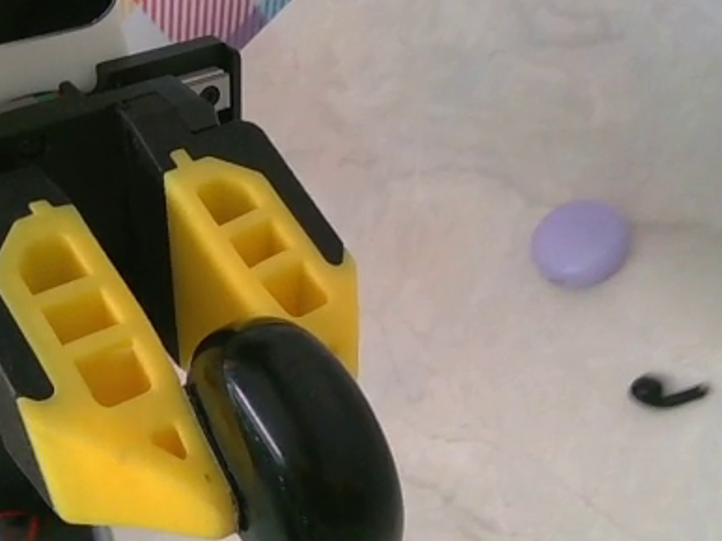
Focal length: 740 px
For a two-finger grasp, how wide is the pale lilac round disc? Roughly is fine.
about 5 cm
What is the Euclidean distance between the pale lilac round disc at (x=581, y=241) and the earbud at (x=666, y=390)? Roughly is fine.
about 9 cm
